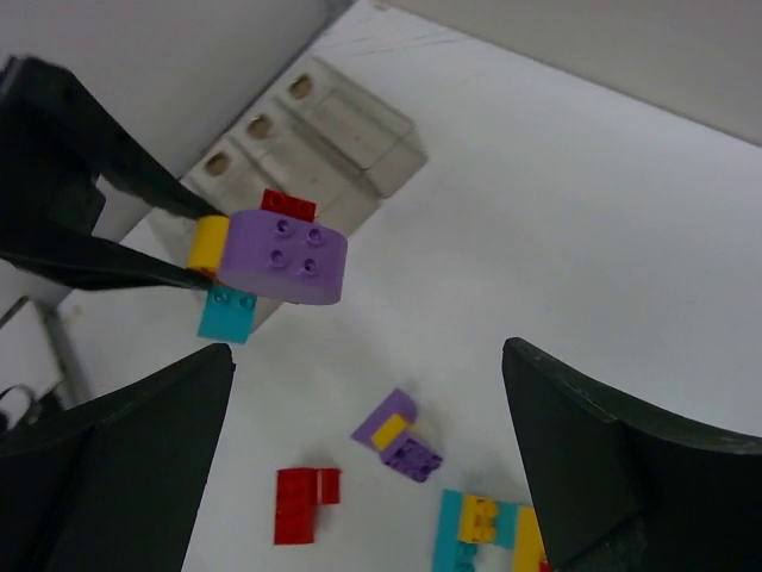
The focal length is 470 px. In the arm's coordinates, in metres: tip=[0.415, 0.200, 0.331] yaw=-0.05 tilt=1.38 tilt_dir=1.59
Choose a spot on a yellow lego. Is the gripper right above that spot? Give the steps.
Yellow lego: at (480, 509)
Spot straight below the gripper: (499, 471)
Gap right in the image ~ -0.010 m
Gap up in the image ~ -0.033 m
Image right, in the arm's axes = (cos(yaw), sin(yaw)) = (cos(-0.05), sin(-0.05)) = (0.999, -0.050)
Image up, in the arm's axes = (-sin(yaw), cos(yaw)) = (0.050, 0.999)
Move = gap right * image right + gap up * image up = -0.010 * (0.999, -0.050) + (-0.033) * (0.050, 0.999) = (-0.012, -0.032) m
New position = tip + move = (0.415, 0.200) + (-0.012, -0.032) = (0.403, 0.168) m
Length of the move = sqrt((-0.012)**2 + (-0.032)**2) = 0.034 m
Lined up (within 0.02 m)? 0.034 >= 0.02, so no
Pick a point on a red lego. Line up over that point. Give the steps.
Red lego: at (281, 203)
Spot straight below the gripper: (499, 471)
Gap right in the image ~ -0.071 m
Gap up in the image ~ 0.114 m
Image right, in the arm's axes = (cos(yaw), sin(yaw)) = (cos(-0.05), sin(-0.05)) = (0.999, -0.050)
Image up, in the arm's axes = (-sin(yaw), cos(yaw)) = (0.050, 0.999)
Move = gap right * image right + gap up * image up = -0.071 * (0.999, -0.050) + 0.114 * (0.050, 0.999) = (-0.065, 0.117) m
New position = tip + move = (0.415, 0.200) + (-0.065, 0.117) = (0.350, 0.317) m
Length of the move = sqrt((-0.065)**2 + 0.117**2) = 0.134 m
Lined up before moving (within 0.02 m)? 0.134 >= 0.02, so no
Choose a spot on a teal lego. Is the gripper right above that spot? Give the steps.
Teal lego: at (229, 310)
Spot straight below the gripper: (499, 471)
Gap right in the image ~ -0.129 m
Gap up in the image ~ 0.077 m
Image right, in the arm's axes = (cos(yaw), sin(yaw)) = (cos(-0.05), sin(-0.05)) = (0.999, -0.050)
Image up, in the arm's axes = (-sin(yaw), cos(yaw)) = (0.050, 0.999)
Move = gap right * image right + gap up * image up = -0.129 * (0.999, -0.050) + 0.077 * (0.050, 0.999) = (-0.125, 0.083) m
New position = tip + move = (0.415, 0.200) + (-0.125, 0.083) = (0.290, 0.283) m
Length of the move = sqrt((-0.125)**2 + 0.083**2) = 0.150 m
Lined up (within 0.02 m)? 0.150 >= 0.02, so no
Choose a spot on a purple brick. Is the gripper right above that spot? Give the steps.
Purple brick: at (279, 256)
Spot straight below the gripper: (499, 471)
Gap right in the image ~ -0.055 m
Gap up in the image ~ 0.064 m
Image right, in the arm's axes = (cos(yaw), sin(yaw)) = (cos(-0.05), sin(-0.05)) = (0.999, -0.050)
Image up, in the arm's axes = (-sin(yaw), cos(yaw)) = (0.050, 0.999)
Move = gap right * image right + gap up * image up = -0.055 * (0.999, -0.050) + 0.064 * (0.050, 0.999) = (-0.052, 0.067) m
New position = tip + move = (0.415, 0.200) + (-0.052, 0.067) = (0.363, 0.267) m
Length of the move = sqrt((-0.052)**2 + 0.067**2) = 0.085 m
Lined up (within 0.02 m)? 0.085 >= 0.02, so no
